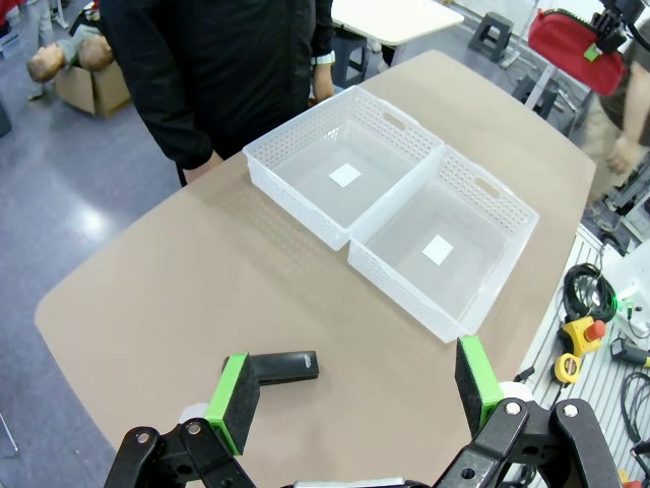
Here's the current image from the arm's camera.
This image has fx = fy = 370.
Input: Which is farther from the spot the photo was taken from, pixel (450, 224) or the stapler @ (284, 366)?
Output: pixel (450, 224)
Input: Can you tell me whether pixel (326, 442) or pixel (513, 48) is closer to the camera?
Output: pixel (326, 442)
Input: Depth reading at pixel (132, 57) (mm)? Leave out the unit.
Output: 447
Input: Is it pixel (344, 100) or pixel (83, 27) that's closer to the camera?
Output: pixel (344, 100)
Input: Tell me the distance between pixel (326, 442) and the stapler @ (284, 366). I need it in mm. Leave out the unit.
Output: 113
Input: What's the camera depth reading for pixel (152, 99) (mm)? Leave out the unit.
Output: 511
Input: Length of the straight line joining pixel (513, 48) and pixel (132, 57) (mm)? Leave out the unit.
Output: 4138
